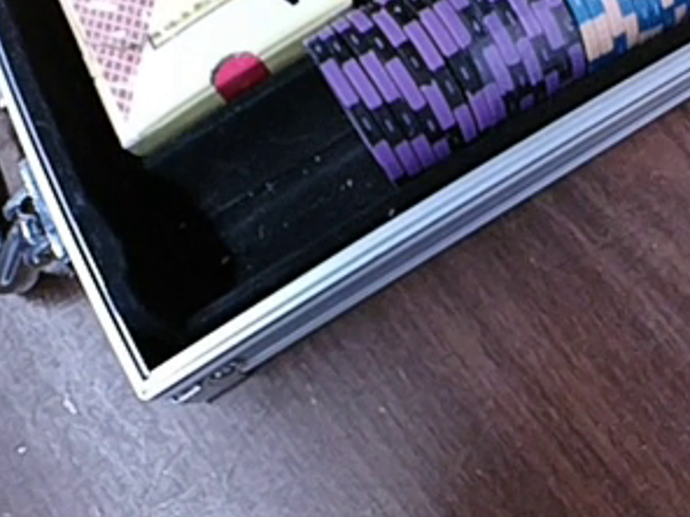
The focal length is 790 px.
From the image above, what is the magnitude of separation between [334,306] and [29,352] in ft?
0.311

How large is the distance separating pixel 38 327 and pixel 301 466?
0.278 ft

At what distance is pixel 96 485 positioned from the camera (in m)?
0.196

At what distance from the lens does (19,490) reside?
0.201 m

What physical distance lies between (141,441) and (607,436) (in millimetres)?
116

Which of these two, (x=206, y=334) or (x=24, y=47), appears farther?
(x=24, y=47)

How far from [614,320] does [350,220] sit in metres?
0.066

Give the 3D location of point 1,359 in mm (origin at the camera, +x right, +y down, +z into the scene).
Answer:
(-98, 27, 210)

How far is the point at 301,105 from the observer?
0.189m

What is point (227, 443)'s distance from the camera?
0.191m

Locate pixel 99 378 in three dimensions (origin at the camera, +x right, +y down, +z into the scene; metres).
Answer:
(-0.066, 0.031, 0.202)

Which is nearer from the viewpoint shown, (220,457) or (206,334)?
(206,334)

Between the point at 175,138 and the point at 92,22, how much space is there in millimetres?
43

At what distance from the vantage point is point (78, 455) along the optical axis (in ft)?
0.654

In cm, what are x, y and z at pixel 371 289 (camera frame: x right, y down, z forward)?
(0.6, 0.7, 17.4)

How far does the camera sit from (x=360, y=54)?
0.155 m

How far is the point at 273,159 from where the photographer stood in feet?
0.637

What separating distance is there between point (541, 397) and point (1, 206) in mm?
158

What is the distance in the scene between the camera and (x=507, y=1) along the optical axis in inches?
5.97

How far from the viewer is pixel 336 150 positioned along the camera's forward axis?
19.2 centimetres
